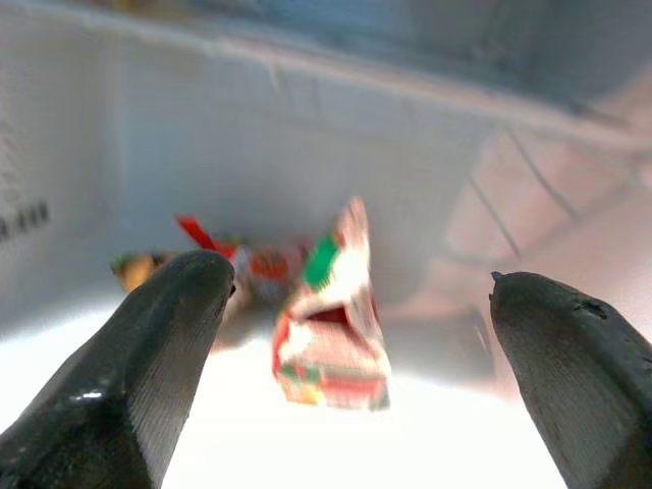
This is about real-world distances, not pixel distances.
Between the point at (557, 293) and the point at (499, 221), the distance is 23.2 cm.
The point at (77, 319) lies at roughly 26.1 cm from the camera.
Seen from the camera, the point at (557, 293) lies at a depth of 7.8 cm.
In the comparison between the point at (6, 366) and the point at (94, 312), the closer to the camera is the point at (6, 366).
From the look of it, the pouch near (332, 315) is 22.3 cm from the camera.
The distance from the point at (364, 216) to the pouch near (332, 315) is 6.0 cm.
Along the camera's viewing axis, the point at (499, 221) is 29.5 cm out.
